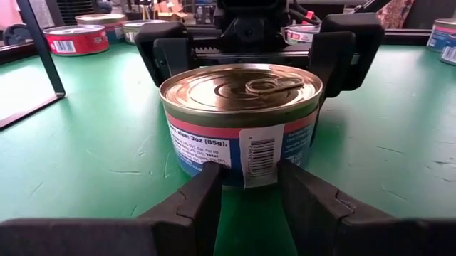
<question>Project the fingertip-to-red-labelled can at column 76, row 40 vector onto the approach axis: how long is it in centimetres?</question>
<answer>about 32.8 cm</answer>
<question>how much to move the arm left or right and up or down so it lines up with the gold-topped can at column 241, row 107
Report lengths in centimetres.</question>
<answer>left by 0.5 cm / up by 3.0 cm</answer>
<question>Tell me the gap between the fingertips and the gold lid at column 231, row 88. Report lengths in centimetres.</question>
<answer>about 4.6 cm</answer>
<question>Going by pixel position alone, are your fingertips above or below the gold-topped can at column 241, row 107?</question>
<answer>below</answer>
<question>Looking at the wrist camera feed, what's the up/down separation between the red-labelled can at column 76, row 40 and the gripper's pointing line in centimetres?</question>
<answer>up by 6.7 cm</answer>
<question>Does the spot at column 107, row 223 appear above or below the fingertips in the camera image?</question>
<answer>below</answer>
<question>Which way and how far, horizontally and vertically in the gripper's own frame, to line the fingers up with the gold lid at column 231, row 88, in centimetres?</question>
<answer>left by 0.9 cm / up by 3.4 cm</answer>
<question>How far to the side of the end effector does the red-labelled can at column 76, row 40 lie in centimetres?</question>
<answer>left by 27.7 cm</answer>
